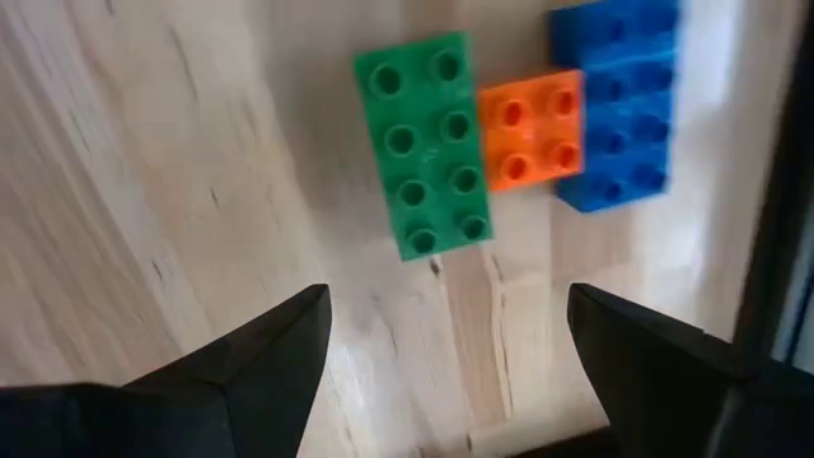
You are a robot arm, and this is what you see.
Q1. With x set to the long blue brick located at 621,103's center column, would img[:, :x] contain the long green studded plastic brick located at 422,144's center?
A. yes
B. no
A1. A

Q2. If a spotlight sweeping sideways lit the long blue brick located at 621,103 first and then the long green studded plastic brick located at 422,144, which way was it moving, left or right?
A. left
B. right
A2. A

